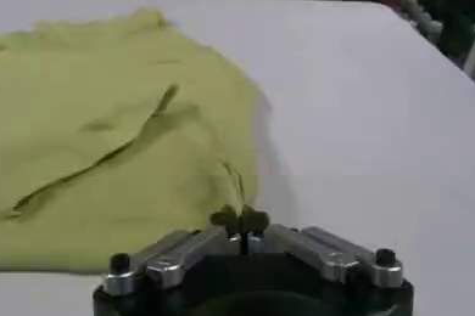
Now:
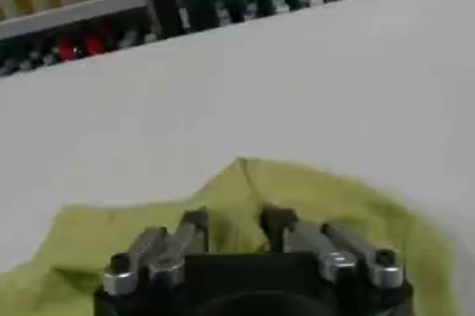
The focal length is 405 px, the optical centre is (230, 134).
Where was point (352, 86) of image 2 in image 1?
[219, 48]
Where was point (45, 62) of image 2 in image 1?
out of view
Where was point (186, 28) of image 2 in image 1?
hidden
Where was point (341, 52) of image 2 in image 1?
[223, 28]
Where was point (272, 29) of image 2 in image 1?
[183, 5]
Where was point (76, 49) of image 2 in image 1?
out of view
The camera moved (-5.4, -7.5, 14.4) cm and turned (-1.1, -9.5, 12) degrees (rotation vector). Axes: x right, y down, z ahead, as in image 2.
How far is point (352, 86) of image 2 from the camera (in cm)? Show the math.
In image 1: (219, 48)
Lens distortion: small
With the camera's turn undone = (219, 48) rotated by (1.1, 9.5, -12) degrees = (267, 37)
Parallax in x = 267 - 352 = -85 px
Pixels from centre = 267 - 230 = 37 px
Depth = (focal length · move right - pixels from centre · move ahead) / parallax = (405 · (-5.4) - 37 · 14.4) / (-85) = (-2187 - 532.8) / (-85) = -2719.8 / (-85) = 32.0 cm
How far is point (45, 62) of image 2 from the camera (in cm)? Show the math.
In image 1: out of view, so can't triangulate
Estimated depth ≈ 109.3 cm
